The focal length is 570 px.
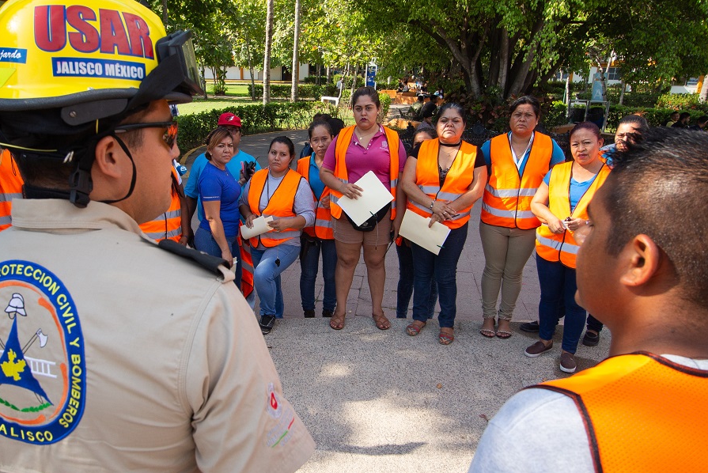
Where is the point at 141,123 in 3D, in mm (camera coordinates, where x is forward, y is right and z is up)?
(1132, -434, 230)

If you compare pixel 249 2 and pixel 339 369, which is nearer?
pixel 339 369

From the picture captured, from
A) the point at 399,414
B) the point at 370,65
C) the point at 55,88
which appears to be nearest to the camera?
the point at 55,88

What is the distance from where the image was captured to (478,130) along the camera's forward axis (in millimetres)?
16482

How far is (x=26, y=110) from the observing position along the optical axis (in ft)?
3.38

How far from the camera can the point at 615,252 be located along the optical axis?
1.15 metres

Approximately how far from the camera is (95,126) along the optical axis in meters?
1.09

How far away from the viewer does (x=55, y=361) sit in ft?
3.11

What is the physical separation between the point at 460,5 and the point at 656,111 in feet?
58.6

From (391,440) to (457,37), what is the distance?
52.8 ft

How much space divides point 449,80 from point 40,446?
20.6 meters

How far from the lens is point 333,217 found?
5.22 m

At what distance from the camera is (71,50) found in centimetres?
107

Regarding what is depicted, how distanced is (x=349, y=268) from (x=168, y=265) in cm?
425

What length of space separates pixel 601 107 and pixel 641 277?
26069 millimetres

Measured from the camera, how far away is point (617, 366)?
0.99 meters

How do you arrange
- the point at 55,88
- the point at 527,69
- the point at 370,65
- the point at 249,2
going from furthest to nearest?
the point at 249,2 > the point at 370,65 > the point at 527,69 > the point at 55,88

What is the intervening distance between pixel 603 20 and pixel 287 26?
26.6 metres

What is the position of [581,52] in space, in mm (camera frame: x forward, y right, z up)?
(16920, 6143, 5018)

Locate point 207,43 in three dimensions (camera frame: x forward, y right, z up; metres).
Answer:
(26.91, -7.01, 9.15)

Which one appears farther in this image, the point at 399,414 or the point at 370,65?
the point at 370,65

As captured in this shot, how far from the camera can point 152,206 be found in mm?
1226

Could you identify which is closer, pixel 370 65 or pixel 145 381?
pixel 145 381
